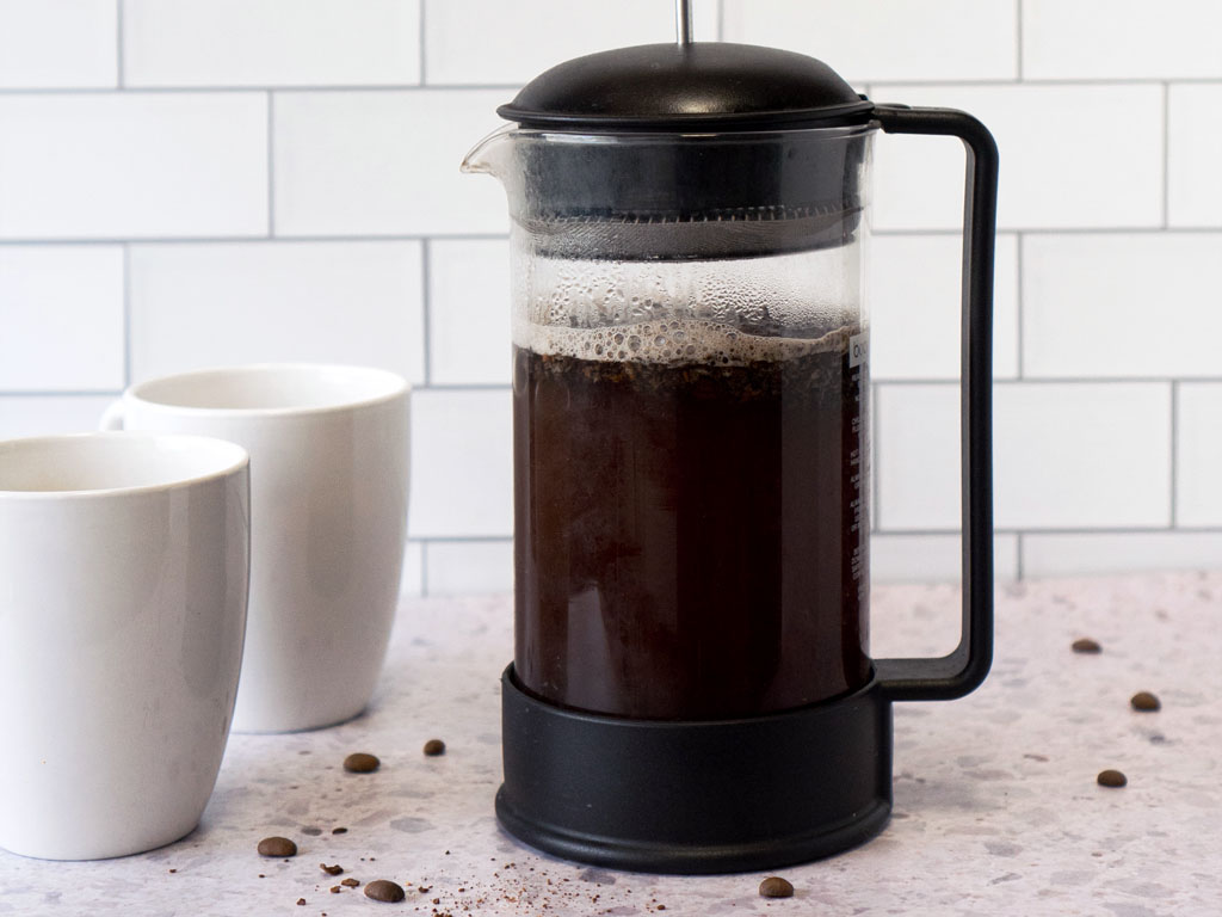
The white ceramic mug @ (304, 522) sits 73.9 cm from the camera.
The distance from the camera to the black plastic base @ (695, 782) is 64.2 cm.
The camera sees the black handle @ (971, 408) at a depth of 65.6 cm.
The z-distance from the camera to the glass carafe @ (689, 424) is 62.9 cm.
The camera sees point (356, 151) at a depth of 90.2 cm.
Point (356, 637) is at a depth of 76.4 cm.
